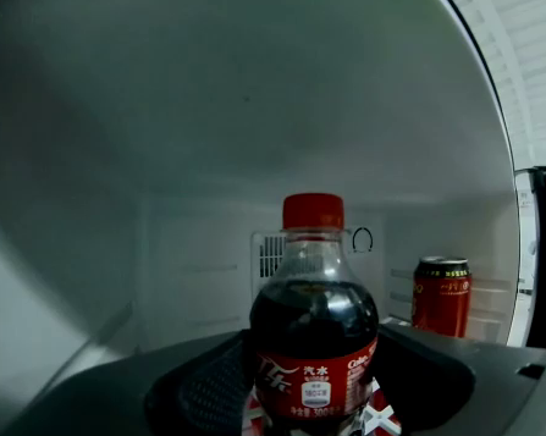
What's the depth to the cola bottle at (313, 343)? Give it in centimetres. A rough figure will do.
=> Roughly 5 centimetres
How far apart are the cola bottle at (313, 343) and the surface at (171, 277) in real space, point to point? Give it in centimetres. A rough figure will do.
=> Roughly 16 centimetres
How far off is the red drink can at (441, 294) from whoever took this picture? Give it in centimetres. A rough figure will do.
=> Roughly 12 centimetres
